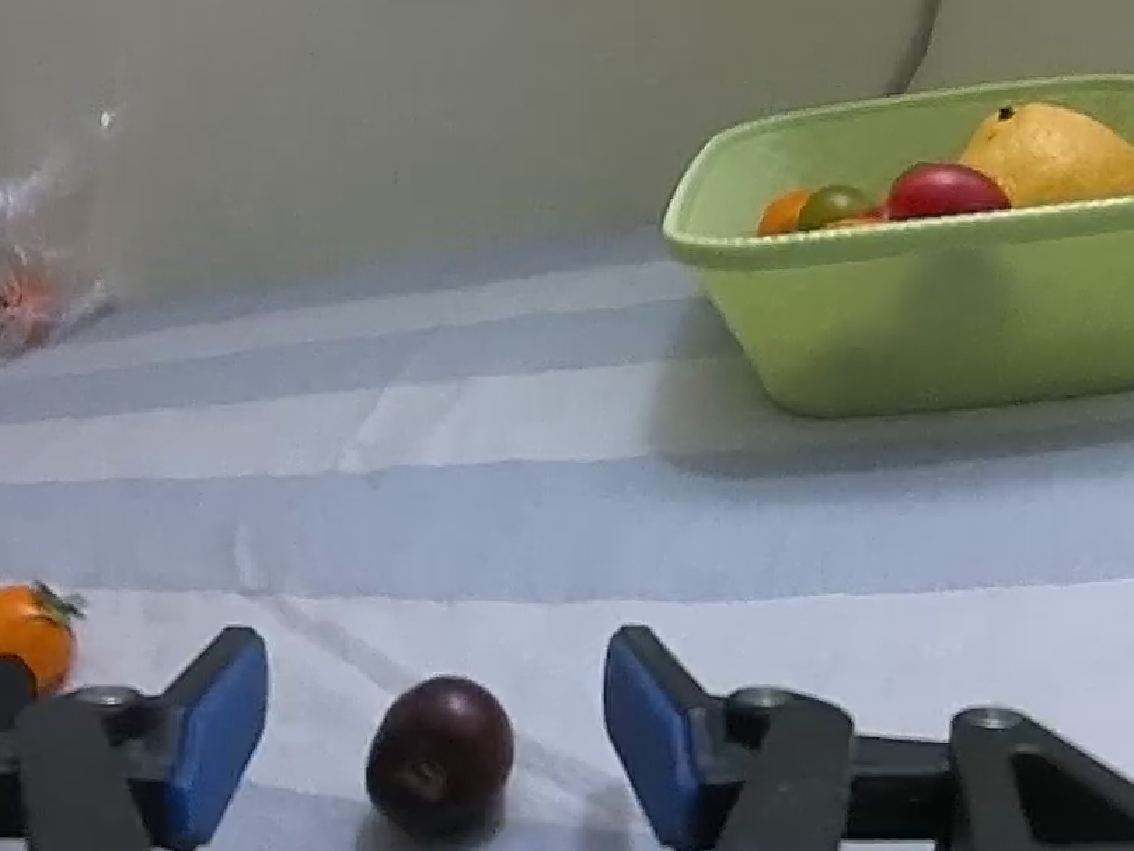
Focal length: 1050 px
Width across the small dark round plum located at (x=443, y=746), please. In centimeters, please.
Around 2.2 centimeters
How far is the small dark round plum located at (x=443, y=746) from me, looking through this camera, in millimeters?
Around 162 millimeters
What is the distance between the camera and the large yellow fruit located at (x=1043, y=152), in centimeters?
Around 22.1 centimeters
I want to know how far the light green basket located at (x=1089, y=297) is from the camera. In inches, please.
Around 8.1 inches
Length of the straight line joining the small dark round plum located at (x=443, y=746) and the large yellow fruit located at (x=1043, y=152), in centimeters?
Around 19.9 centimeters
